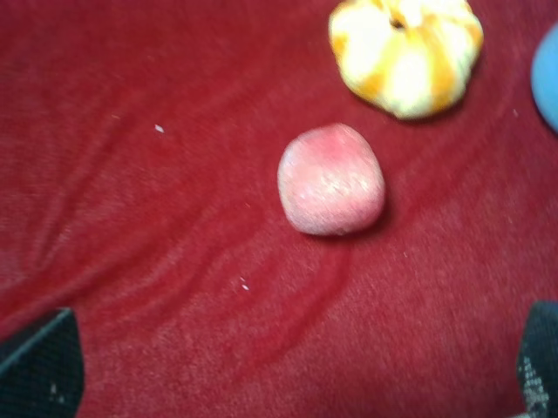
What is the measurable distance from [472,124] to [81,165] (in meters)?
0.284

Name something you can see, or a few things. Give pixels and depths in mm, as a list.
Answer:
- blue bowl (547,74): 377 mm

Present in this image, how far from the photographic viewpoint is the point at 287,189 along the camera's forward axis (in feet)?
1.082

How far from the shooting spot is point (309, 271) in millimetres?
368

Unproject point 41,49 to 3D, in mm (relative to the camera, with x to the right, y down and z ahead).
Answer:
(-169, -112, 382)

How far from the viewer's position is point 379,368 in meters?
0.360

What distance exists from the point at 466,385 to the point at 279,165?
19.8 cm

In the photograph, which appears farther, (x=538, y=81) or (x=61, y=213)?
(x=538, y=81)

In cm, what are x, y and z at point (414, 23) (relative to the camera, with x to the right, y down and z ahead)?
(9.9, -13.3, 38.8)

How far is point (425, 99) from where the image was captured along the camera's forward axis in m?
0.362

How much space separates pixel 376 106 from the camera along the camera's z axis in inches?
15.55

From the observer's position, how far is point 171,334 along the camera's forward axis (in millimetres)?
353

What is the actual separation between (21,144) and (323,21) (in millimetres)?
235

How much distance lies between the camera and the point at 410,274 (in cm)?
37.4

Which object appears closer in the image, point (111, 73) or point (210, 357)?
point (210, 357)

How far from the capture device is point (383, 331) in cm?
36.5

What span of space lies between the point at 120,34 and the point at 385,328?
0.283 metres
